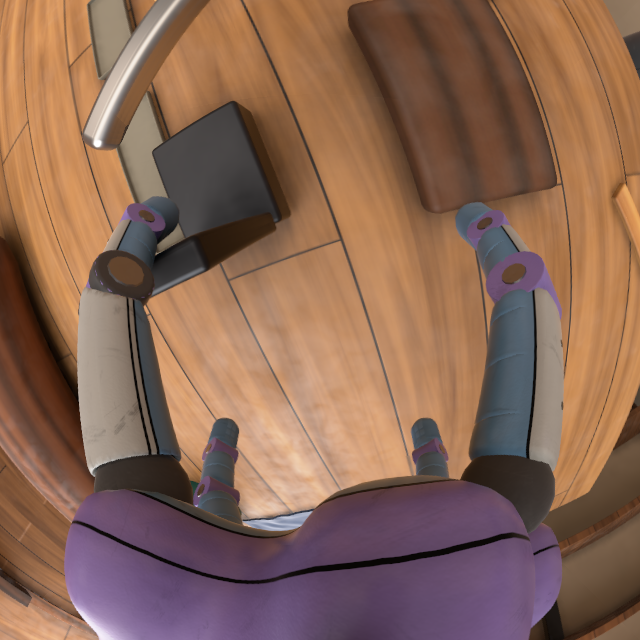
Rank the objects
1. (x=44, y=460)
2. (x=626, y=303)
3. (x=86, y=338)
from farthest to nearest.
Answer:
1. (x=44, y=460)
2. (x=626, y=303)
3. (x=86, y=338)

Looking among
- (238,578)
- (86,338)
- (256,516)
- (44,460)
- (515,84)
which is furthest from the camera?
(256,516)

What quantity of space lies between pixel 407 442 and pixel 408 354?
13.1 cm

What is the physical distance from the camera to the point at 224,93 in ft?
0.593

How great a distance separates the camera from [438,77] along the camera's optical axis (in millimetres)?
135

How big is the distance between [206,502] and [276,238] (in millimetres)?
201

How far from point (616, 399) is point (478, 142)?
45.1cm

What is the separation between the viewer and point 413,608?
0.016m

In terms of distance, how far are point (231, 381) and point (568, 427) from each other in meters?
0.480

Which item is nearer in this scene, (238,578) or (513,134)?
(238,578)

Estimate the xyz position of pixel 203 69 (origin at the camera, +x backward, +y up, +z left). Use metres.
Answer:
(-0.170, 0.220, 0.102)

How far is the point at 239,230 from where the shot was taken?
12.9 centimetres

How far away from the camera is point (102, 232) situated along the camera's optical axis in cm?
24.4

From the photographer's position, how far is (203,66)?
0.168 metres

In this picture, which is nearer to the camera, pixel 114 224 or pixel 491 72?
pixel 491 72

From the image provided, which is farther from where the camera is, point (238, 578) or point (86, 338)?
point (86, 338)

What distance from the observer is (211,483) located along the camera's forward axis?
0.455 feet

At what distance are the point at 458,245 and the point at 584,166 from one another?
0.555 feet

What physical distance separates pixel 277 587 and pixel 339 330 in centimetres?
24.2

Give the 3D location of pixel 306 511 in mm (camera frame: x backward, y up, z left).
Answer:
(-414, -325, 23)

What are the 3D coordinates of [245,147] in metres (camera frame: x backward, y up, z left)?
(-0.168, 0.118, 0.051)

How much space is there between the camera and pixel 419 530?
2.3cm

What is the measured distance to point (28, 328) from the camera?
0.870 feet
